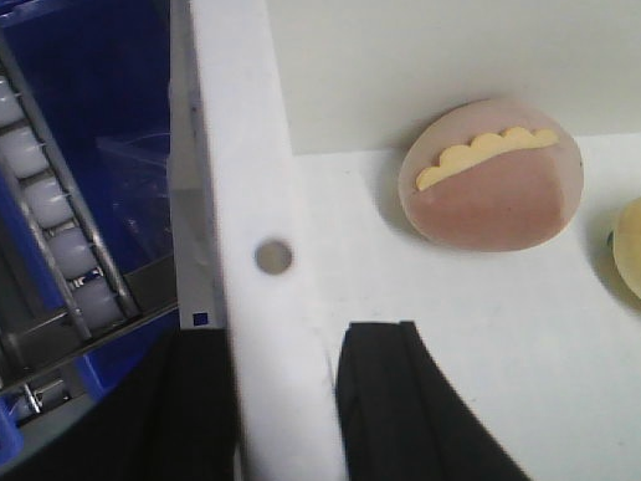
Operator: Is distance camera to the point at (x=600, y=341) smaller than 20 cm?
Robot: No
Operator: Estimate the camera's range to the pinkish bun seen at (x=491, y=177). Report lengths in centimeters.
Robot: Estimated at 29.5 cm.
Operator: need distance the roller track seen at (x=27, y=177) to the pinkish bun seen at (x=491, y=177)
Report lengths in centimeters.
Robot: It comes to 29.2 cm.
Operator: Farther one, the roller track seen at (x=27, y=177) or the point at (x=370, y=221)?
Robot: The farther one is the roller track seen at (x=27, y=177).
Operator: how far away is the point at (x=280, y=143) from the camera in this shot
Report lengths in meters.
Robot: It's roughly 0.102 m from the lens.
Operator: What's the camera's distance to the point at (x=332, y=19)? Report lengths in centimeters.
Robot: 22.6 cm.
